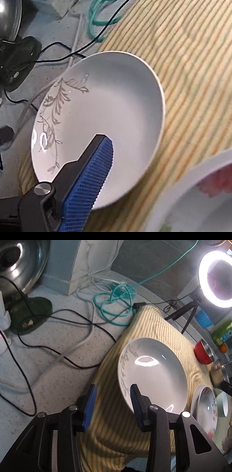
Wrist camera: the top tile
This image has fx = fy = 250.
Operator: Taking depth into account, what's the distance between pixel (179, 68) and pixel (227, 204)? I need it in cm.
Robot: 15.1 cm
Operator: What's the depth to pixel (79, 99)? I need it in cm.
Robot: 31.4 cm
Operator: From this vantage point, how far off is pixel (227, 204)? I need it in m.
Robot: 0.156 m
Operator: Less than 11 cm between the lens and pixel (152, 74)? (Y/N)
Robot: N
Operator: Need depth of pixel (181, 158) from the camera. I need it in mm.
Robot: 217 mm
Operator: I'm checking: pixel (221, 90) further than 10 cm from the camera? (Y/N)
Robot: Y
